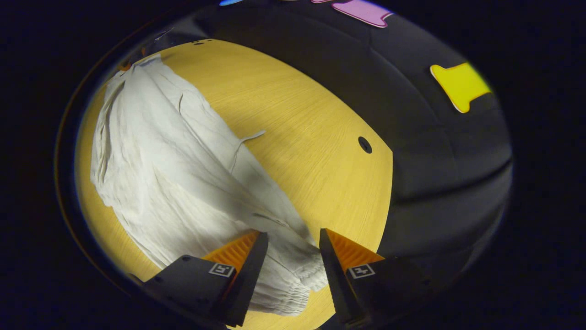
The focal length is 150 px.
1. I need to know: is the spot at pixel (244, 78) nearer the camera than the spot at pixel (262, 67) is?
Yes
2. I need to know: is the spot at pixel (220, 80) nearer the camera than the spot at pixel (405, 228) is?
Yes
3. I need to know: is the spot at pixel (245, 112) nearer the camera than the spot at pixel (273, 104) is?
Yes
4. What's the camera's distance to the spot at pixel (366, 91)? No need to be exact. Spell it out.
Thirteen inches
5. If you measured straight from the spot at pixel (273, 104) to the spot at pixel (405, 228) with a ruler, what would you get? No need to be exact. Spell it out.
Twenty-three inches
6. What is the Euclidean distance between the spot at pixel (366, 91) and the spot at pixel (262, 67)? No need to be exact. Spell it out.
Twelve inches
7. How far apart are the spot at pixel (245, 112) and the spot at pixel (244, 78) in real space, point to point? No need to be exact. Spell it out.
Six inches
